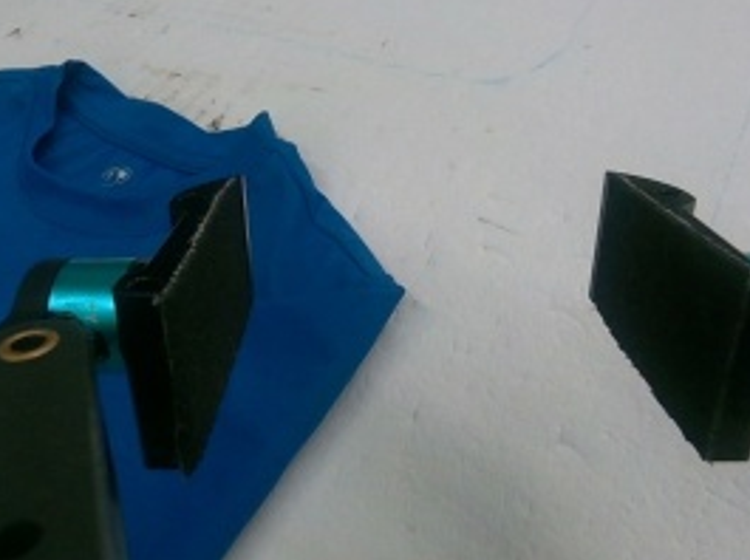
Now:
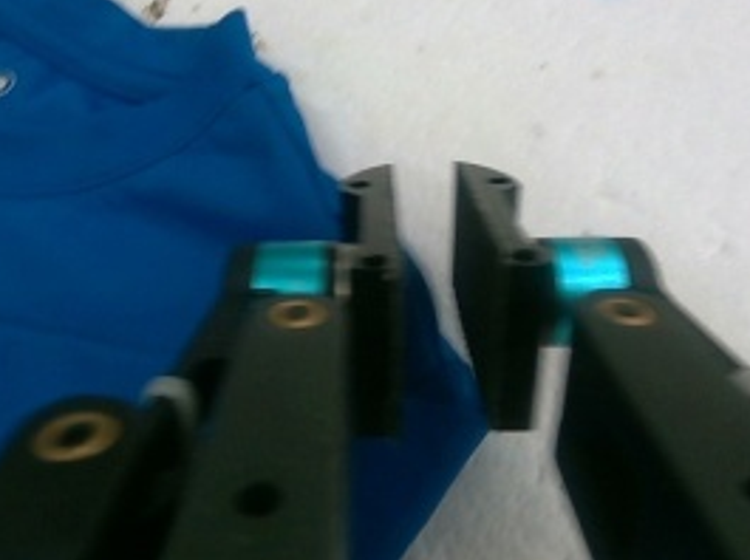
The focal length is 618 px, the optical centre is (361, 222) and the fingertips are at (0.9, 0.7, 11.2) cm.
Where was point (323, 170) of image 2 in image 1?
[322, 201]
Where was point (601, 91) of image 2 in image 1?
[491, 140]
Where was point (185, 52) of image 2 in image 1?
[232, 142]
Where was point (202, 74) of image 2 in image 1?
[241, 152]
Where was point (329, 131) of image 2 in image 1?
[326, 180]
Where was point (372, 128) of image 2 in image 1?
[352, 176]
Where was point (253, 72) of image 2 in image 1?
[273, 144]
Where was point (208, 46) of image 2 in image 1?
[246, 136]
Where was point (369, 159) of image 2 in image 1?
[349, 194]
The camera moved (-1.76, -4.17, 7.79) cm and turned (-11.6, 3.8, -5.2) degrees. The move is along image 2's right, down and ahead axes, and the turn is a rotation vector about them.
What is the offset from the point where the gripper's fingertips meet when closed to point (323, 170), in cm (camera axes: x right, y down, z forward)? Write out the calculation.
Match in image 1: (322, 201)
Lens distortion: small
Without the rotation = (322, 201) rotated by (11.6, -3.8, 5.2) degrees = (287, 67)
Parallax in y = 67 - 170 = -103 px
Pixels from centre = 67 - 222 = -155 px
Depth = (focal length * move down - pixels from centre * move ahead) / parallax = (618 * (-4.17) - (-155) * 7.79) / (-103) = (-2577.06 - (-1207.45)) / (-103) = -1369.61 / (-103) = 13.3 cm
Right of the camera = (x - centre x) * depth / focal length = (323 - 361) * 13.3 / 618 = -0.8 cm
Down from the camera = (y - centre y) * depth / focal length = (170 - 222) * 13.3 / 618 = -1.1 cm
From the fingertips = (right, down, depth) - fingertips = (-0.8, -1.1, 13.3) - (0.9, 0.7, 11.2) = (-1.7, -1.8, 2.1) cm
If I closed now, would that point be between the fingertips? no
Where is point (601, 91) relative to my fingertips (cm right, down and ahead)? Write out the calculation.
Match in image 1: (491, 140)
Lens distortion: small
Without the rotation = (491, 140) rotated by (11.6, -3.8, 5.2) degrees = (467, 20)
Parallax in x = 467 - 601 = -134 px
Pixels from centre = 467 - 361 = 106 px
Depth = (focal length * move right - pixels from centre * move ahead) / parallax = (618 * (-1.76) - 106 * 7.79) / (-134) = (-1087.68 - 825.74) / (-134) = -1913.42 / (-134) = 14.3 cm
Right of the camera = (x - centre x) * depth / focal length = (601 - 361) * 14.3 / 618 = 5.6 cm
Down from the camera = (y - centre y) * depth / focal length = (91 - 222) * 14.3 / 618 = -3.0 cm
From the fingertips = (right, down, depth) - fingertips = (5.6, -3.0, 14.3) - (0.9, 0.7, 11.2) = (4.7, -3.7, 3.1) cm
If I closed now, would that point be between the fingertips? no
